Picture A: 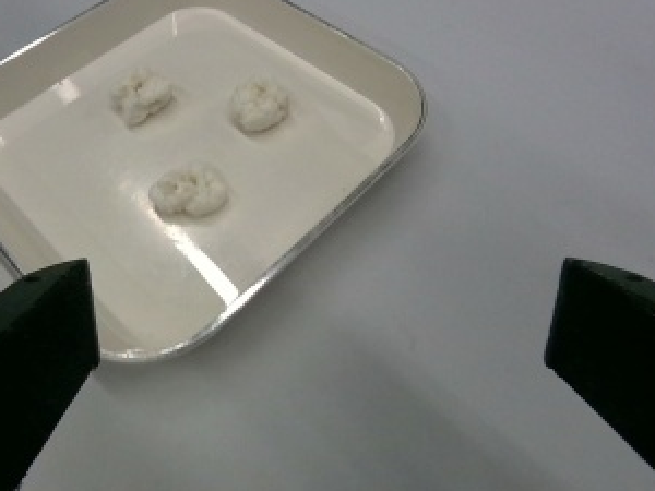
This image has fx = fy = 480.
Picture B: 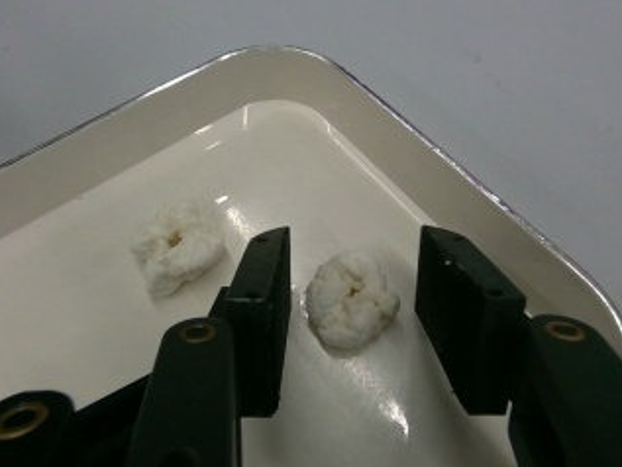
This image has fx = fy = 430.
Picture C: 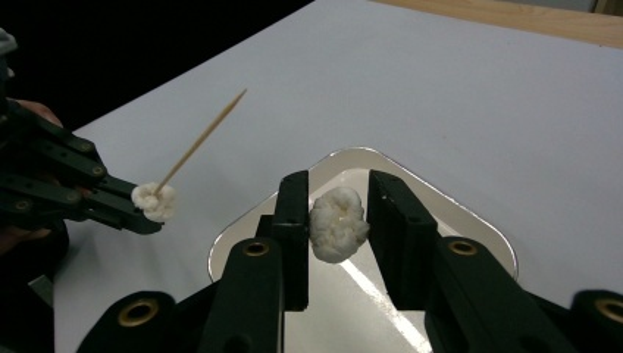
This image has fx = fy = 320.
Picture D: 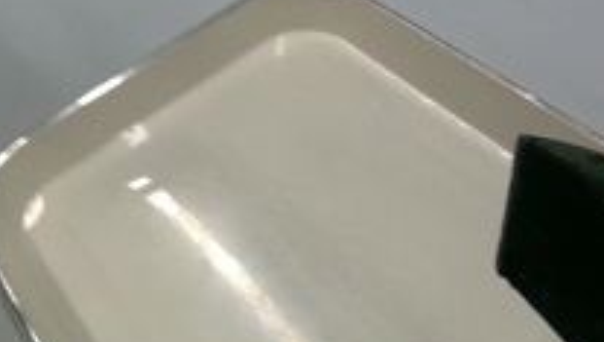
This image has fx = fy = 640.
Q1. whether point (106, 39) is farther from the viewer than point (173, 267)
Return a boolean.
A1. True

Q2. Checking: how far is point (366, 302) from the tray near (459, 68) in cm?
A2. 8

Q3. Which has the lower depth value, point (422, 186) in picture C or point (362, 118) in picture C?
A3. point (422, 186) in picture C

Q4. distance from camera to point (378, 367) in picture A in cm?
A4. 15

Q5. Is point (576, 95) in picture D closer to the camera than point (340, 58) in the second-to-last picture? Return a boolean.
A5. True

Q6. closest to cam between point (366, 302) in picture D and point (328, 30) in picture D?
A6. point (366, 302) in picture D

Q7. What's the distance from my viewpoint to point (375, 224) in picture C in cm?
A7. 9

